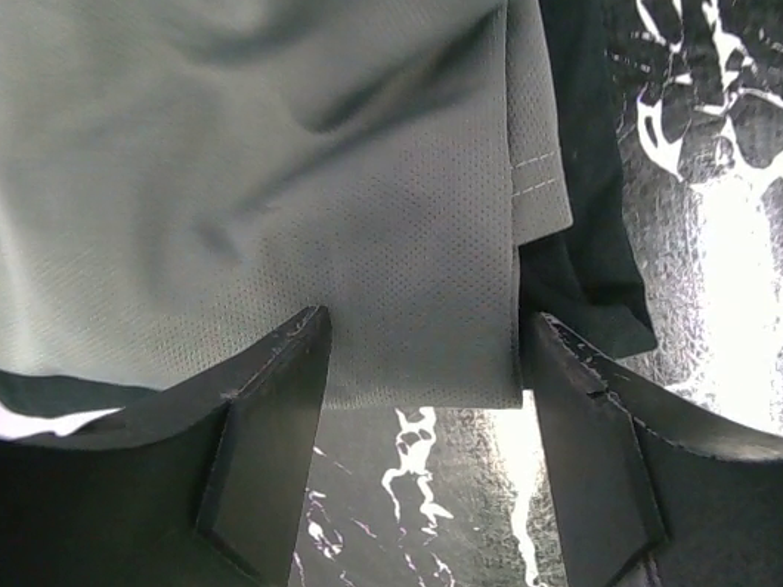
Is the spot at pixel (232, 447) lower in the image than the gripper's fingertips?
yes
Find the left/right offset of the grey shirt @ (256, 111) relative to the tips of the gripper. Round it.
left 5 centimetres
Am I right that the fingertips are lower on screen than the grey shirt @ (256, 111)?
yes
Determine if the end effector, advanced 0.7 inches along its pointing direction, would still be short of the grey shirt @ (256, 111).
yes
